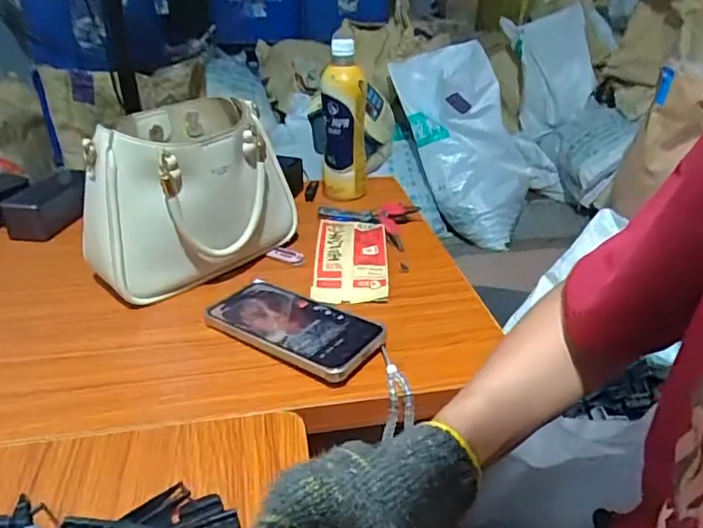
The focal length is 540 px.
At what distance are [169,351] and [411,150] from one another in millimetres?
1597

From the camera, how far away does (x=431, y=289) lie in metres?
0.592

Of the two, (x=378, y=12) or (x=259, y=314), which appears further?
(x=378, y=12)

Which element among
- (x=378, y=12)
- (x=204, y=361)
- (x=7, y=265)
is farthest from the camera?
(x=378, y=12)

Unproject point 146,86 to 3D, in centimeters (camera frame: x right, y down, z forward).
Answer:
(-48.1, -41.6, 126.8)

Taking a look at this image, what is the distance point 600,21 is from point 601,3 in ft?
0.265

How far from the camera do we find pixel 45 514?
34.7cm

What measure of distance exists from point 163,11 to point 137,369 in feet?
6.564

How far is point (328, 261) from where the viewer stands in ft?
1.970

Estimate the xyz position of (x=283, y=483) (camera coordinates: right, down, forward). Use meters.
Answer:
(-0.031, 0.099, 0.244)

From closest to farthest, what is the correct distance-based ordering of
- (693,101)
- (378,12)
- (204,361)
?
(204,361)
(693,101)
(378,12)

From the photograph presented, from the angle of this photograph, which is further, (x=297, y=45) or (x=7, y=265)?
(x=297, y=45)

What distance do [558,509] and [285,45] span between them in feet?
7.001

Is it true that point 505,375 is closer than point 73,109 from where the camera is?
Yes

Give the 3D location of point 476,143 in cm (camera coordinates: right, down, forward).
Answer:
(42.8, -41.2, 185.0)

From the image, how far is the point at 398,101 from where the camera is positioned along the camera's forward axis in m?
1.919

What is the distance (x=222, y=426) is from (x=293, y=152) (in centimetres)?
157.6

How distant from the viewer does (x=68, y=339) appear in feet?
1.664

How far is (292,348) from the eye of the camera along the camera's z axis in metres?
0.476

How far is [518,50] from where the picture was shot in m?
2.183

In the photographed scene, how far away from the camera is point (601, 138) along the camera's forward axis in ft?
6.699

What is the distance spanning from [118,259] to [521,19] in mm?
2547

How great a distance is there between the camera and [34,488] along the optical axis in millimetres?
366
